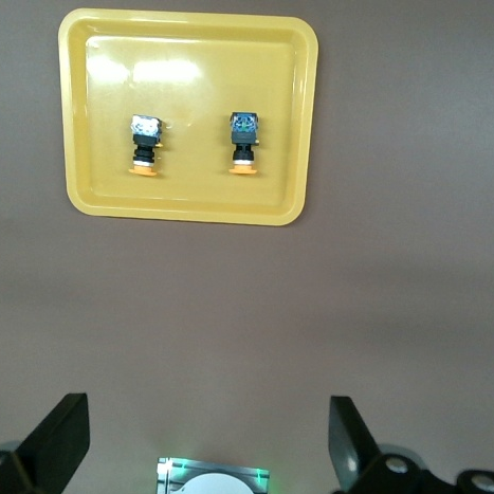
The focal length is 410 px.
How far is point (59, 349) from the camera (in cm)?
67.3
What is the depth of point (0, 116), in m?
0.58
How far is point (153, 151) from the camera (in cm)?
58.5
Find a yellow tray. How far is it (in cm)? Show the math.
Pixel: (187, 69)
Opposite edges: (63, 110), (310, 122)
Span in the image = sqrt((310 - 63)**2 + (122 - 110)**2) = 247 px
Actual span ~ 33.6 cm
Depth = focal length * actual span / span in the image = 410 * 33.6 / 247 = 55.8 cm
